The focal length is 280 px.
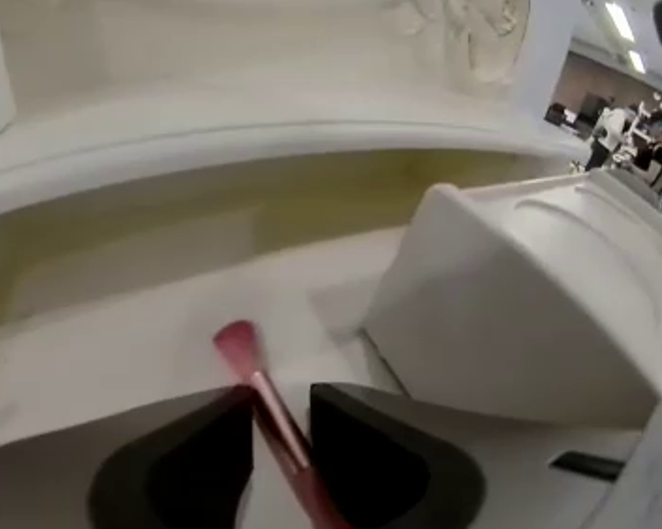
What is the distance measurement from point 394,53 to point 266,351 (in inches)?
9.67

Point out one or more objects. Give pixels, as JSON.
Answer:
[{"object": "brush", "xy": [296, 452]}]

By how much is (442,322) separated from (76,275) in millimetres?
186

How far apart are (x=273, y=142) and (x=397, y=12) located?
19.7 centimetres

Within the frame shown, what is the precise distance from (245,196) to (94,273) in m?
0.117

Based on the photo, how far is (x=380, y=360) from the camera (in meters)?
0.138

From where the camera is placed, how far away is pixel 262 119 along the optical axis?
0.097 metres

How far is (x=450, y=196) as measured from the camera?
89 millimetres

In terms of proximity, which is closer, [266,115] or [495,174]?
[266,115]

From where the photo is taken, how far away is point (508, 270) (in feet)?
0.257

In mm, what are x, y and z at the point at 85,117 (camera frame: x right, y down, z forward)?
(-100, -62, 81)

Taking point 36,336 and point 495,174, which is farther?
point 495,174

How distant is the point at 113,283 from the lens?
0.128m

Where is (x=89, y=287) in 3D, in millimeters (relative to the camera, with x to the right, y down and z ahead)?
(-131, 15, 121)

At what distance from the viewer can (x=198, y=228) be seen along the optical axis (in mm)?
172

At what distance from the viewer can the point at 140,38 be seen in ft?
0.343

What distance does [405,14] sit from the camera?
18.6 centimetres

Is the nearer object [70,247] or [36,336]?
[36,336]
